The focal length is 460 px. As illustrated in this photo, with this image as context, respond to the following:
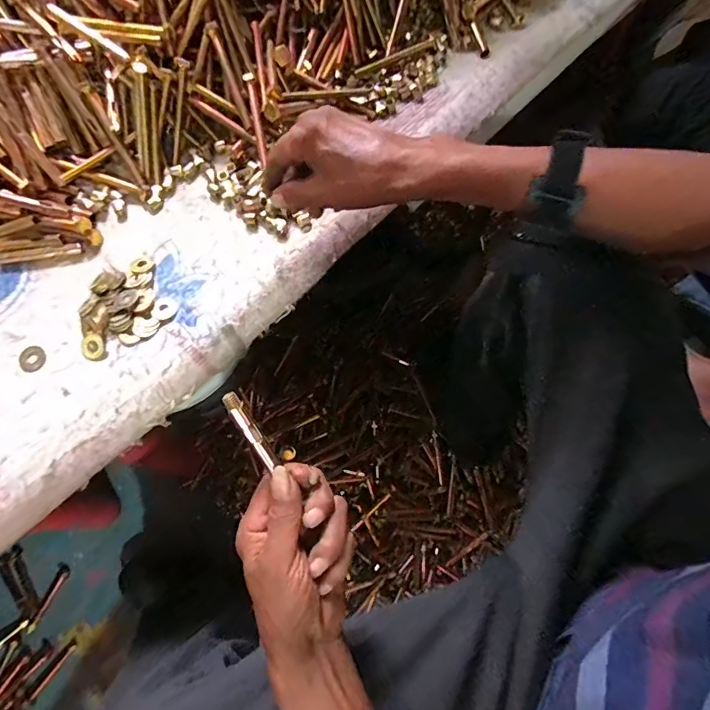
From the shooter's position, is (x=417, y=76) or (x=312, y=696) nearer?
(x=312, y=696)

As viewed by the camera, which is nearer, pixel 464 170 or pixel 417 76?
pixel 464 170

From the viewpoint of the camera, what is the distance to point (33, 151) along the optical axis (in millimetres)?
467

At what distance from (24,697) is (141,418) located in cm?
70.5

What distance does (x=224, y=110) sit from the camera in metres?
0.484

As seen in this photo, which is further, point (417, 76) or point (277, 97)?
point (417, 76)

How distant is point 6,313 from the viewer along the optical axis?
0.456 meters

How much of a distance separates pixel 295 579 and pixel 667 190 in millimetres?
355

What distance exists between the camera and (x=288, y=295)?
0.459 meters

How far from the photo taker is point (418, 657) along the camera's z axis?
405mm

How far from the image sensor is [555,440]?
42.3 centimetres

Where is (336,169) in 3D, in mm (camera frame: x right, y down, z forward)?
(-13, -139, 340)

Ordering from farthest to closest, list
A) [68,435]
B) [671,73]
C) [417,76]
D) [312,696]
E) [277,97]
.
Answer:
[671,73], [417,76], [277,97], [68,435], [312,696]

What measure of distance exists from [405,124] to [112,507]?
84.1cm

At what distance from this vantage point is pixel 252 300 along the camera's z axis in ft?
1.474

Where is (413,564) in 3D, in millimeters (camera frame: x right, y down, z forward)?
(101, 362, 787)

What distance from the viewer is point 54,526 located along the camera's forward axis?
849 mm

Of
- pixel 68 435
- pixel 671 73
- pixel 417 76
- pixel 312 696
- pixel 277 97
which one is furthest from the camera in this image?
pixel 671 73

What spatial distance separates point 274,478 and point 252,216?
285 mm

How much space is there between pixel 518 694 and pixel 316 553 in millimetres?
226

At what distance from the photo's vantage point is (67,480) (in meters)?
0.410

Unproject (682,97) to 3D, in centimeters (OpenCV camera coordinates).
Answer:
(55.6, -43.8, 77.4)

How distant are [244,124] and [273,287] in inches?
7.23
